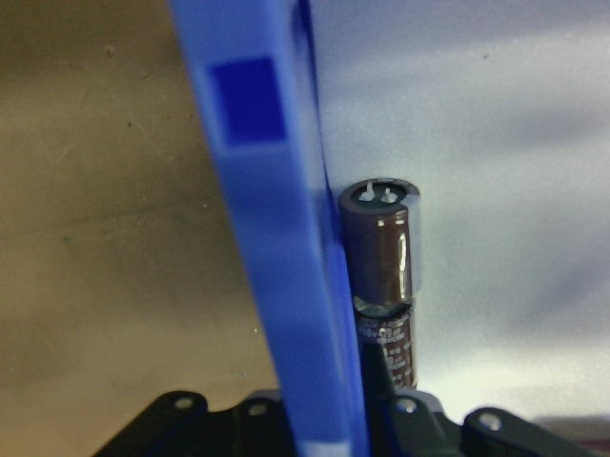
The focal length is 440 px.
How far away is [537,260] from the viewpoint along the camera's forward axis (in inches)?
9.82

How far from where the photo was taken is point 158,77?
0.196m

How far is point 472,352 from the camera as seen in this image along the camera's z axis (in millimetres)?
289

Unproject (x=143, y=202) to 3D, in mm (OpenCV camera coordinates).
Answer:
(-85, -14, 225)

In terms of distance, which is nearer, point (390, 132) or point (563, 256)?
point (390, 132)

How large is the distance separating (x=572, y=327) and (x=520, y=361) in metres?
0.040

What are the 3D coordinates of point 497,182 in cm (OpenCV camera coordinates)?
(9.4, -2.3, 22.0)

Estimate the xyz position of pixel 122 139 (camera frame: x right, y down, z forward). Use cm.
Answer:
(-8.8, -4.2, 20.8)

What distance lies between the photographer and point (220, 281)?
25.6 centimetres

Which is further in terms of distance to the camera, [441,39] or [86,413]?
[86,413]

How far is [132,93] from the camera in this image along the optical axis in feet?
0.652

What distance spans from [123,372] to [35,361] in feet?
0.169

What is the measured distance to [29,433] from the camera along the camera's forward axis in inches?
11.95

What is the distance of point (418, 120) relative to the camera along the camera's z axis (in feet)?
0.655

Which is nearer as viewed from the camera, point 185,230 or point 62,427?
point 185,230

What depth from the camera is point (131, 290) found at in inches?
9.91

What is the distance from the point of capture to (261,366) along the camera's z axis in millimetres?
294

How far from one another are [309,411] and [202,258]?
0.581ft

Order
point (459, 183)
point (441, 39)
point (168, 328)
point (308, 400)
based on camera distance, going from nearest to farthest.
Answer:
point (308, 400), point (441, 39), point (459, 183), point (168, 328)

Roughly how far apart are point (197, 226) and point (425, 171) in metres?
0.121

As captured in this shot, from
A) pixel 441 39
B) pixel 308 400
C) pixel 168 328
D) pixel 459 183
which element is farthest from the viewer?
pixel 168 328

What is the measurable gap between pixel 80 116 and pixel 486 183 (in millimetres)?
196

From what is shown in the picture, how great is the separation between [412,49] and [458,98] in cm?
3.2
